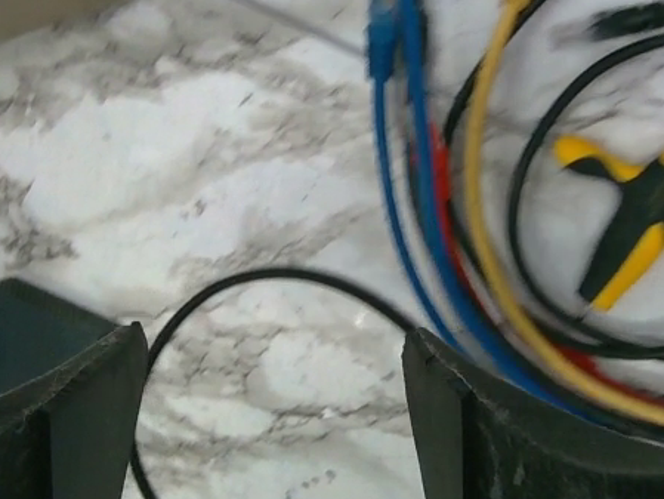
Query: By how much does the camera's distance to the surface at (150, 268) exceed its distance to the surface at (589, 25)?
A: 2 centimeters
B: 5 centimeters
C: 24 centimeters
D: 11 centimeters
Result: D: 11 centimeters
Query: The surface at (371, 202) is how far from the camera?
A: 16 centimeters
B: 28 centimeters
Result: B: 28 centimeters
Query: For this image, determine the depth of the surface at (476, 369).
A: 2 centimeters
B: 3 centimeters
C: 6 centimeters
D: 11 centimeters
Result: D: 11 centimeters
Query: Which has the larger distance to the camera, the surface at (608, 33) or the surface at (345, 142)?
A: the surface at (608, 33)
B: the surface at (345, 142)
Result: B: the surface at (345, 142)
Query: Please report the distance between the lens and the surface at (77, 489).
A: 5 centimeters
B: 10 centimeters
C: 3 centimeters
D: 20 centimeters
Result: B: 10 centimeters
Query: Judging from the image, how far is the surface at (589, 25) from the surface at (371, 202)?
A: 12 centimeters
B: 7 centimeters
C: 4 centimeters
Result: A: 12 centimeters
Query: The surface at (476, 369) from the surface at (345, 142), distance?
A: 19 centimeters
B: 35 centimeters
Result: A: 19 centimeters
Query: Kindly provide the distance between the surface at (150, 268) and the surface at (608, 33).
A: 26 centimeters
B: 12 centimeters
C: 55 centimeters
D: 6 centimeters
Result: A: 26 centimeters
